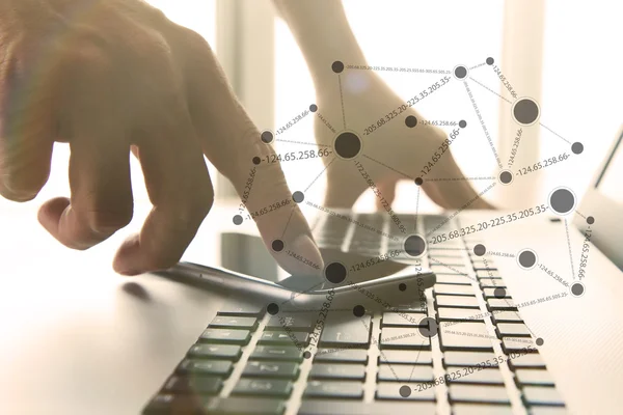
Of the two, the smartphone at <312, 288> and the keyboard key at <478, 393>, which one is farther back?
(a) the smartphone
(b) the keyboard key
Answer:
(a) the smartphone
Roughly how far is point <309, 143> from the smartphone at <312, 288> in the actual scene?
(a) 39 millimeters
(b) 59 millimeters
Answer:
(b) 59 millimeters
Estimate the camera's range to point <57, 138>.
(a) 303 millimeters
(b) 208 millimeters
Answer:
(a) 303 millimeters
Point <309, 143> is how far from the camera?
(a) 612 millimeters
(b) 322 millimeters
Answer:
(b) 322 millimeters
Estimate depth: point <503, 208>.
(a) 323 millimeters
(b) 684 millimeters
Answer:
(a) 323 millimeters
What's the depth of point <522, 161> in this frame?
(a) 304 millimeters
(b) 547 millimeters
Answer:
(a) 304 millimeters
